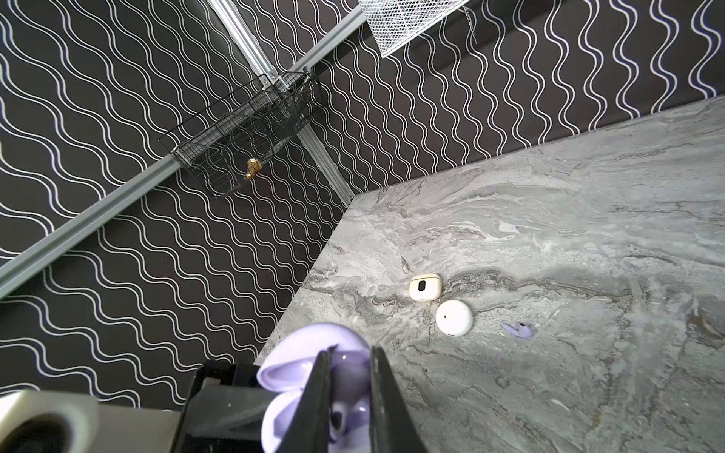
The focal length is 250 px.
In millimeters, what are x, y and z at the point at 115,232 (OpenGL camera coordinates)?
(-424, -21, -458)

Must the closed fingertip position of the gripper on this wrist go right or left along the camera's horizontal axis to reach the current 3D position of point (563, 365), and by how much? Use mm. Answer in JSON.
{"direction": "right", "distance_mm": 227}

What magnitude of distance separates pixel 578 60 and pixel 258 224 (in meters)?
0.74

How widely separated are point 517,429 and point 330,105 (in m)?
0.75

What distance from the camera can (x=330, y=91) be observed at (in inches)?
28.33

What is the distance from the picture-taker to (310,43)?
2.134 feet

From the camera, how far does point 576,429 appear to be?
23.0 centimetres

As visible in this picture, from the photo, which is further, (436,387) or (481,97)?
(481,97)

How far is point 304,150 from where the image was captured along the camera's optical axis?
2.716 feet

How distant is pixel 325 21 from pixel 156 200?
53.3 cm

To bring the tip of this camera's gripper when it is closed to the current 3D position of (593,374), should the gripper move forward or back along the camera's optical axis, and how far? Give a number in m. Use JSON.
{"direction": "forward", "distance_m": 0.154}

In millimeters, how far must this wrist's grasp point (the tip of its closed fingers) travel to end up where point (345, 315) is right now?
419

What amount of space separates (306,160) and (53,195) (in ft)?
1.84

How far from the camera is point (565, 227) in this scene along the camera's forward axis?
37.1 centimetres

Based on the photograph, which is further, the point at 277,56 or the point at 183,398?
the point at 277,56

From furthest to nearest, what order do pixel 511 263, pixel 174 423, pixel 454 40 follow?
pixel 454 40, pixel 511 263, pixel 174 423

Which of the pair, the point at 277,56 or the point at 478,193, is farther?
the point at 277,56

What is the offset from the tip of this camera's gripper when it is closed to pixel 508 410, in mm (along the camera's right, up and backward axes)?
(168, -136, -170)

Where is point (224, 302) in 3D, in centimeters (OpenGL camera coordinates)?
(-28.7, -17.8, -58.2)

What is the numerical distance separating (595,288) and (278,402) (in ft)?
1.23

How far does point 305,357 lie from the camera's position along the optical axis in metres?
0.10

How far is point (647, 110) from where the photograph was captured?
45.5 cm

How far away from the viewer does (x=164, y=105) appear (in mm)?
544

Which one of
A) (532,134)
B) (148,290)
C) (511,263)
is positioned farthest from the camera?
(532,134)

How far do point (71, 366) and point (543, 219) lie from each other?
2.552 feet

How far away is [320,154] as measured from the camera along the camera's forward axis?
851mm

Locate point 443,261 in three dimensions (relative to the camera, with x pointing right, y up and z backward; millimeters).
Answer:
(170, -69, -454)
